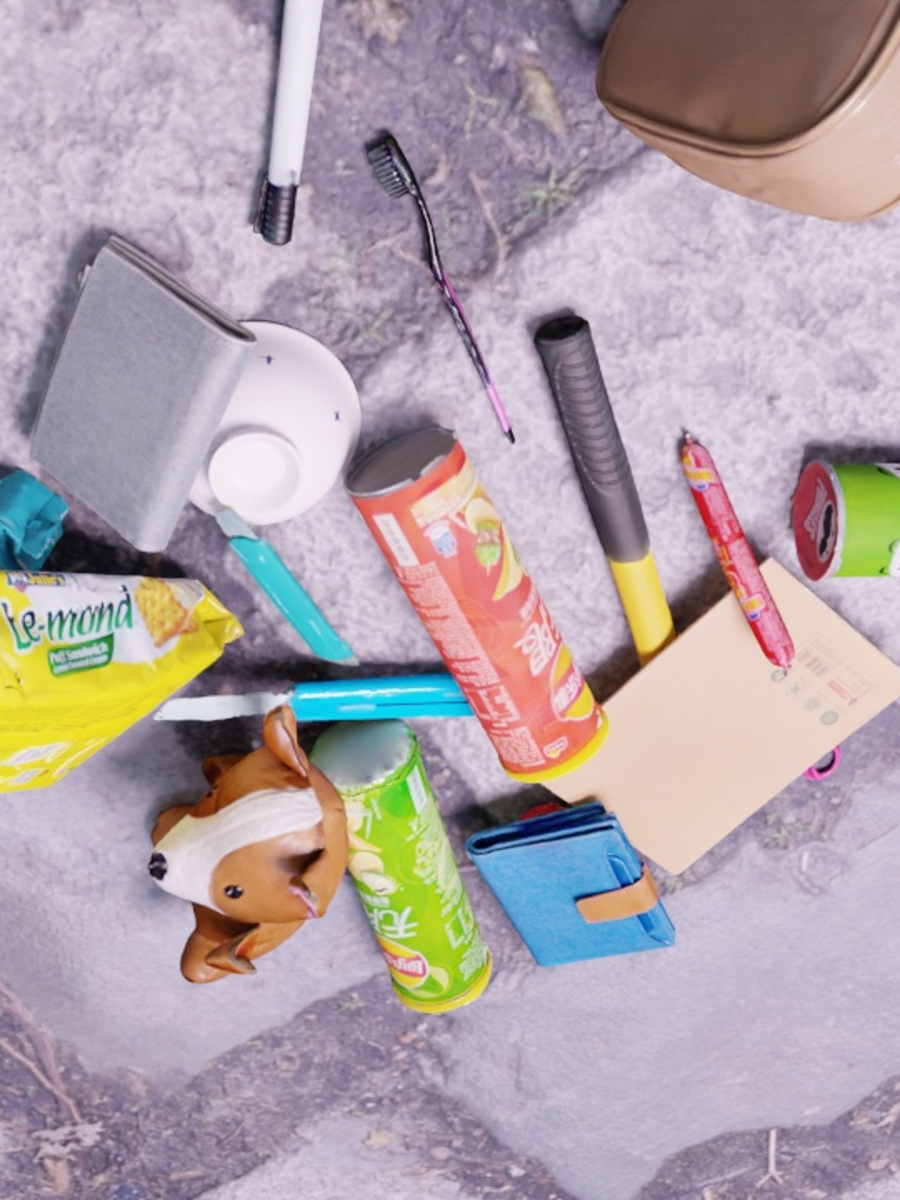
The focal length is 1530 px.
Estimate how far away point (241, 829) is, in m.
0.847
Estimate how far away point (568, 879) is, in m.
0.992
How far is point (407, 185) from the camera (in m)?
0.809
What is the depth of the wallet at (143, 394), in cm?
78.5
